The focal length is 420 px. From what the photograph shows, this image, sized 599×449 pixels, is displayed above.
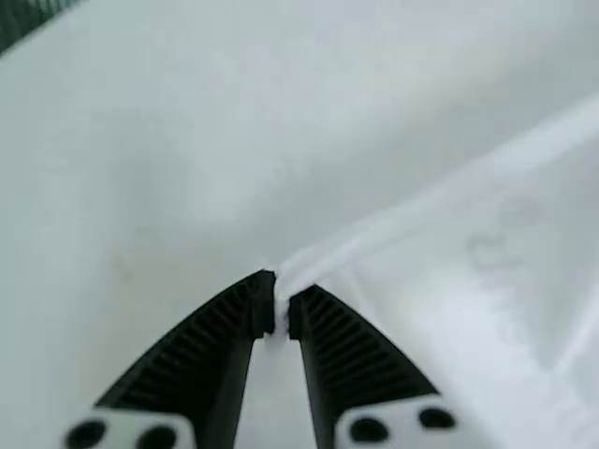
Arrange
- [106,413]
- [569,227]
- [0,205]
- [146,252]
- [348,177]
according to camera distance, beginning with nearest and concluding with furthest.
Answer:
[106,413]
[569,227]
[348,177]
[146,252]
[0,205]

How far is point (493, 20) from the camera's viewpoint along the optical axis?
0.584ft

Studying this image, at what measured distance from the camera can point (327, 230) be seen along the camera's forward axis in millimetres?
199

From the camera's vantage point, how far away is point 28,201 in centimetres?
28.4

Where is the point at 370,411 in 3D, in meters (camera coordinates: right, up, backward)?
(0.013, -0.034, -0.078)

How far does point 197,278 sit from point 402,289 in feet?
0.352

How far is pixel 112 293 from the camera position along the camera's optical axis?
247 millimetres

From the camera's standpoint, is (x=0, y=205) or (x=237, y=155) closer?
(x=237, y=155)

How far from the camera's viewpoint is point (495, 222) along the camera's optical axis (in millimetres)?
171

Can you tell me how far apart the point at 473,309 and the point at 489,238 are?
0.029 m

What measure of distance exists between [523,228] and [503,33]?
82 millimetres

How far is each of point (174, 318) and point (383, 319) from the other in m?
0.114

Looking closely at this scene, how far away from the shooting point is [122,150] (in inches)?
10.03

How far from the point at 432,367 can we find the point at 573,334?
53mm

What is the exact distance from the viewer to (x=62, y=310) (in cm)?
26.3

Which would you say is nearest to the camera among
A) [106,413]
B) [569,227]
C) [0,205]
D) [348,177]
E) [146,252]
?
[106,413]

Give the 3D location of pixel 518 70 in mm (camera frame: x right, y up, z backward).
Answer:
(89, 62, -172)

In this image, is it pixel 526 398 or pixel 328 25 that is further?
pixel 328 25

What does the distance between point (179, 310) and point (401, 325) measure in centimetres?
11.8

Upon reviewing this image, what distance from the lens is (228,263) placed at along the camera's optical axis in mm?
219

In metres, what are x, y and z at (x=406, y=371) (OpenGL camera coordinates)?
(0.023, -0.031, -0.090)

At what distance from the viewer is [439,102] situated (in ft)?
0.604

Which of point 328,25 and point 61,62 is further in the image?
point 61,62
